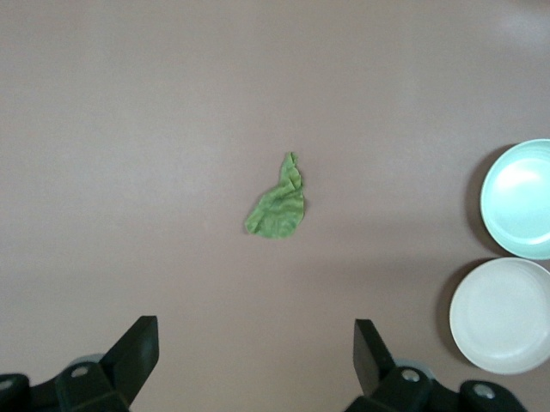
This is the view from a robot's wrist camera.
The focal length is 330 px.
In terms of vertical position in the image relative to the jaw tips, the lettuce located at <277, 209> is further up.
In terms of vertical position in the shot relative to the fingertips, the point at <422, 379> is further down.
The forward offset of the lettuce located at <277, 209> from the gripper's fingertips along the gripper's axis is 396 mm.
